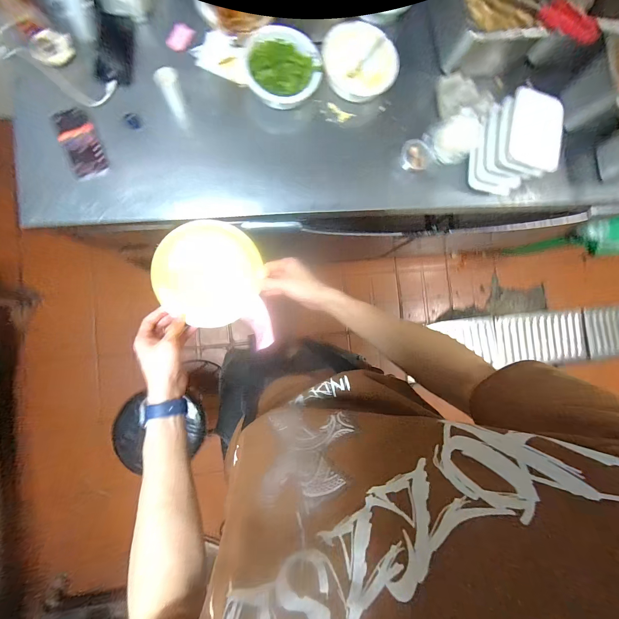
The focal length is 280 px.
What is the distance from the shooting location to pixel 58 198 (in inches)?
23.70

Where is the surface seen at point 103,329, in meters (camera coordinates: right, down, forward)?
(-1.066, 0.104, 1.474)

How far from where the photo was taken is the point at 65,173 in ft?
1.98

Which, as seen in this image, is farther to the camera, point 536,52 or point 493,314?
point 493,314

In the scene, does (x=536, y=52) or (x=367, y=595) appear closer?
(x=367, y=595)

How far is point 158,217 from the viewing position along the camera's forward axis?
0.69m

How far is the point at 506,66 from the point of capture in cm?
77.1

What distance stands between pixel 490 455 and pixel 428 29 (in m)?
0.96

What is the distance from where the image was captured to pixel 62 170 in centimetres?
60.2

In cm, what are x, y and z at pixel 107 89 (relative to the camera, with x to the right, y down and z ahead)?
(-44.8, -48.7, 63.0)

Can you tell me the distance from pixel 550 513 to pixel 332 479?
0.16m

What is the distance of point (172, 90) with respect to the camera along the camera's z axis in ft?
2.02

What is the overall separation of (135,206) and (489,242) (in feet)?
5.28

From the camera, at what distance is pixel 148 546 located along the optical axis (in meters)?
0.34

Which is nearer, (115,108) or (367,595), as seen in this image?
(367,595)

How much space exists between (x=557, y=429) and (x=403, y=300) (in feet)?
4.31

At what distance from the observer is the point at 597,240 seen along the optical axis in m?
1.12

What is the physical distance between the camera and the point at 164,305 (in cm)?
46.1

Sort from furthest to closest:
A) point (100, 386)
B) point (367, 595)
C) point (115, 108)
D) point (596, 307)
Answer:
point (596, 307) > point (100, 386) > point (115, 108) > point (367, 595)

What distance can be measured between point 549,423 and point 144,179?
0.83 m

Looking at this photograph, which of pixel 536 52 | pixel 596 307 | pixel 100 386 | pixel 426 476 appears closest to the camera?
pixel 426 476

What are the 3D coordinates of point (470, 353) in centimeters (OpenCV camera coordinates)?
(21.5, 5.9, 38.0)

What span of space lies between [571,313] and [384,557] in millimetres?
2090
